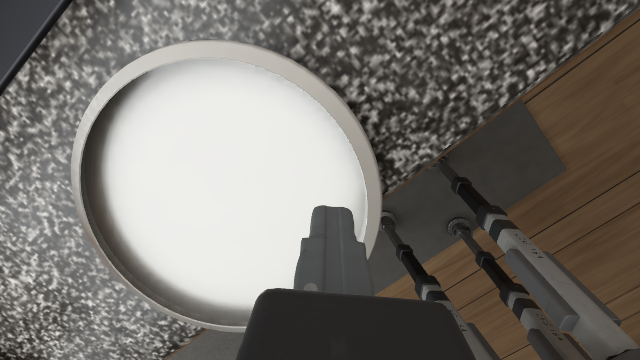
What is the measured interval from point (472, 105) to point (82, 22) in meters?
0.308

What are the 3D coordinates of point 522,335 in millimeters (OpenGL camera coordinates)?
(985, -756, -1454)

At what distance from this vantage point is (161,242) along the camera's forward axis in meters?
0.282

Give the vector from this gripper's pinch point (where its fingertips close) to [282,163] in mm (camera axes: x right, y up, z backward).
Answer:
(-38, 36, -87)

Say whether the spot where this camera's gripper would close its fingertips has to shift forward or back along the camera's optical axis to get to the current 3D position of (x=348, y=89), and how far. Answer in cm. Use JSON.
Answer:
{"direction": "forward", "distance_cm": 6.9}

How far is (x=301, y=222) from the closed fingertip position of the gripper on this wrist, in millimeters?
107

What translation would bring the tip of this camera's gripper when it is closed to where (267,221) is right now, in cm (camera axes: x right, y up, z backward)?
(-5.4, -1.5, -10.4)

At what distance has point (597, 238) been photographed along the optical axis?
1.282 m

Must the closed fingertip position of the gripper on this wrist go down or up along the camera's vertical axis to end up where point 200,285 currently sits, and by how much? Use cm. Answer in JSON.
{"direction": "down", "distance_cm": 8.2}

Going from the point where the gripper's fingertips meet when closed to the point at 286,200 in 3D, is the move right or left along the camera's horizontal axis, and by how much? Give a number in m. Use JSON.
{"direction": "left", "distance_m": 0.036}

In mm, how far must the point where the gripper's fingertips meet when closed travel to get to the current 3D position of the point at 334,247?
44

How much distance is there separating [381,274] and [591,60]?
44.92 inches

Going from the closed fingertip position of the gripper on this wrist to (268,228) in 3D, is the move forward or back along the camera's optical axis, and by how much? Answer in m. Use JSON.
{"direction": "forward", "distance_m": 0.106}

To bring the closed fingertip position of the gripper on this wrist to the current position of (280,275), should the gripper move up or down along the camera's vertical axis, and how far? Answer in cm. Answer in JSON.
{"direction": "down", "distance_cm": 7.0}

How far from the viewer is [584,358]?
0.595m

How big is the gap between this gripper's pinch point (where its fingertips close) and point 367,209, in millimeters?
82

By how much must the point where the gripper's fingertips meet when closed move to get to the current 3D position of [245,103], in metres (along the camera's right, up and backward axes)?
(-0.066, 0.084, -0.072)

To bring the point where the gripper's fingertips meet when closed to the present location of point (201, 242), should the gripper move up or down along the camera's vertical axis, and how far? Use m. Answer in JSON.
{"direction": "down", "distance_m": 0.036}

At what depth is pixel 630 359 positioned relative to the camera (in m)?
0.370

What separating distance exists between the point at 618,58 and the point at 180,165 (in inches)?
58.76
